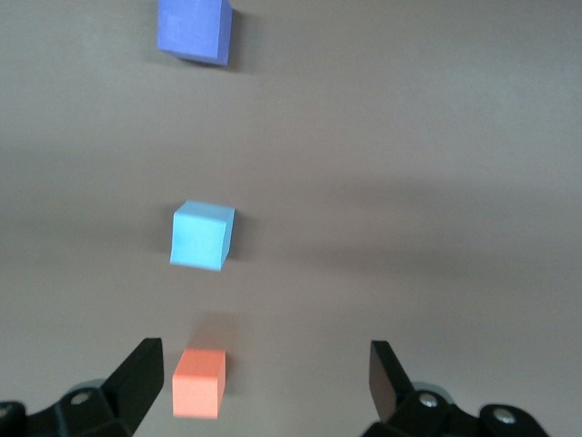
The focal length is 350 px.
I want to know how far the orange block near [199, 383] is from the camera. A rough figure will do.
18 in
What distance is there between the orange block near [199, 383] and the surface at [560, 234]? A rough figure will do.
21 in
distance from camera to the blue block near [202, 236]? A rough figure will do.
16 in
